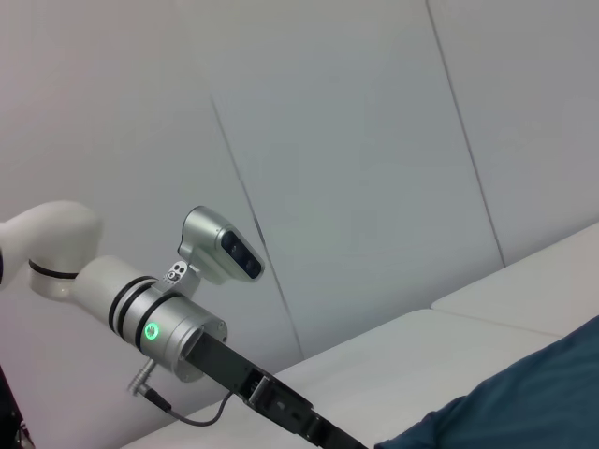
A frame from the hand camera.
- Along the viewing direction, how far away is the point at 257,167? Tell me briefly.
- Along the camera's viewing axis, the point at 257,167 is 0.874m out.
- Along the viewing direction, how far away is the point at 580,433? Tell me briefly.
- Along the camera's viewing axis, the point at 580,433 is 0.455m out.
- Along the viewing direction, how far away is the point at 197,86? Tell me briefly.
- Along the camera's viewing axis, the point at 197,86 is 0.838m out.
